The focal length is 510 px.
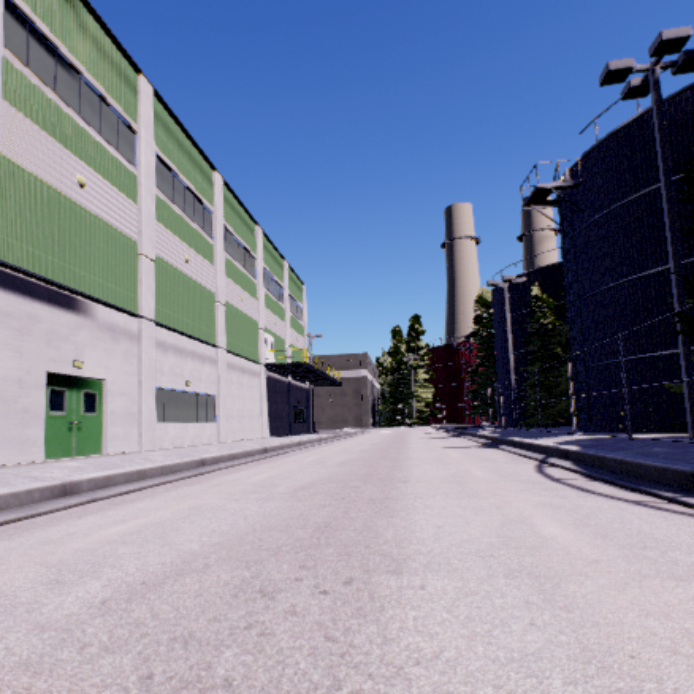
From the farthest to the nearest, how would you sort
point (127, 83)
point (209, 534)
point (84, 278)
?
point (127, 83) > point (84, 278) > point (209, 534)

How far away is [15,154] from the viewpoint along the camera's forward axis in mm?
13216

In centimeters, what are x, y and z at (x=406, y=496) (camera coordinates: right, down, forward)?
(69, 181, 605)

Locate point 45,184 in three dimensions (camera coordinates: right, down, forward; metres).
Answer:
(-8.79, -4.68, 14.31)

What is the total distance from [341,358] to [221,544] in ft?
233

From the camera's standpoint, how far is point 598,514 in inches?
185

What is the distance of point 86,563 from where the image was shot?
3.28 metres

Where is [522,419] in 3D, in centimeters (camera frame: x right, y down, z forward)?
(1383, 592, 4163)

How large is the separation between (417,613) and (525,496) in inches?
154

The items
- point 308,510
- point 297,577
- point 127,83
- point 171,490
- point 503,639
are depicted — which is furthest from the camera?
point 127,83

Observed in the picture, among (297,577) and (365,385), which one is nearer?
(297,577)

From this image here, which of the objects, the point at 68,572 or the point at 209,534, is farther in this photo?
the point at 209,534

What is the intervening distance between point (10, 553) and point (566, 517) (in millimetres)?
4594

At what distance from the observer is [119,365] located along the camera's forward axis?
1737cm

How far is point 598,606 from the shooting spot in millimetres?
2410

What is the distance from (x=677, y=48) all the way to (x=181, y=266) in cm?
1884

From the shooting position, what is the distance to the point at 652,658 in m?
1.88

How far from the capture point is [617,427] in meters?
21.6

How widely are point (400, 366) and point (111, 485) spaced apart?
73.1 meters

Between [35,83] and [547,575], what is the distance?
17605mm

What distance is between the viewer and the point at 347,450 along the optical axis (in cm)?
1690

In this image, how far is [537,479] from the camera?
7.45 m
